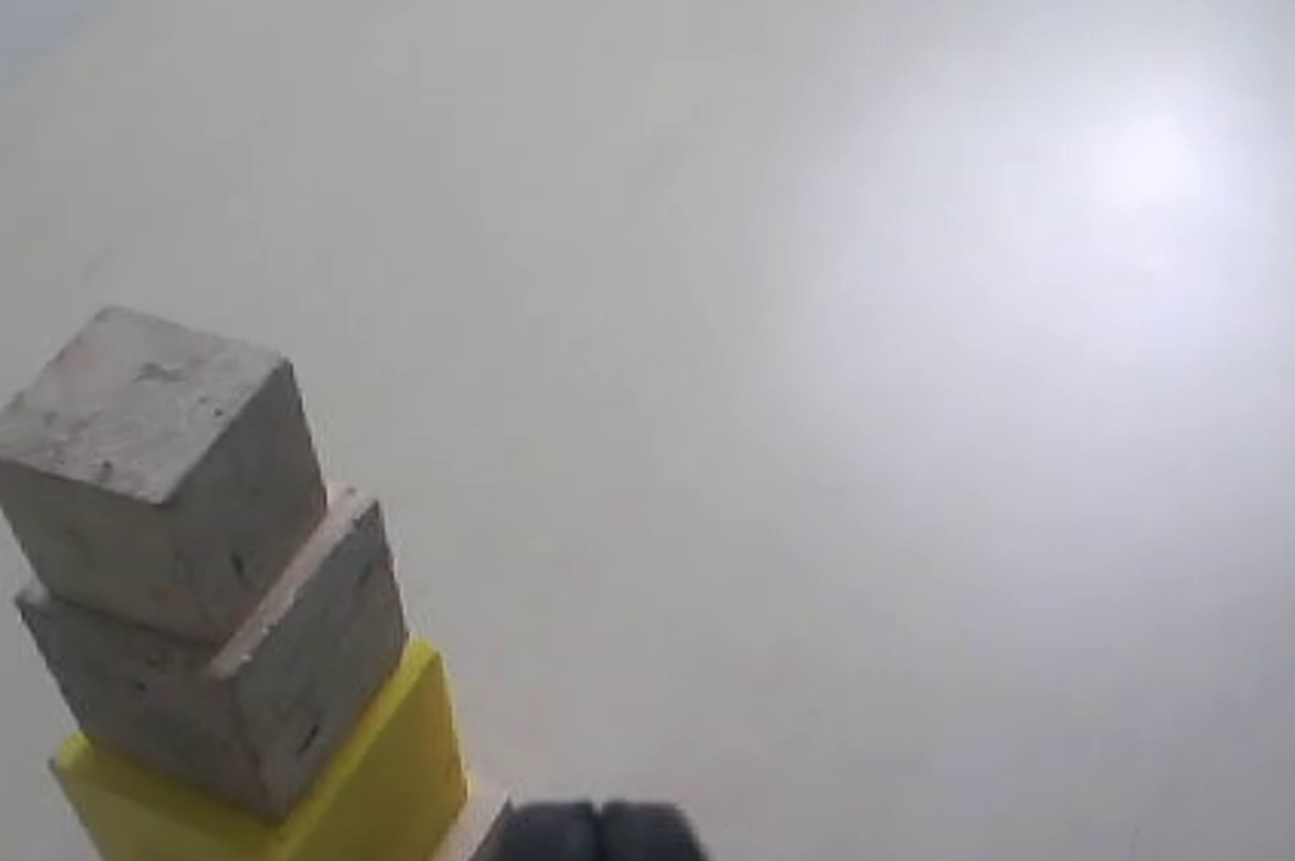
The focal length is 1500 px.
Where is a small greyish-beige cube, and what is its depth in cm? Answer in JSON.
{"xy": [157, 483], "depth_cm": 24.1}
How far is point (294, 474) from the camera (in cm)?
27.2
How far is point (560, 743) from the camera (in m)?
0.476
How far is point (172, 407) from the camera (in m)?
0.253
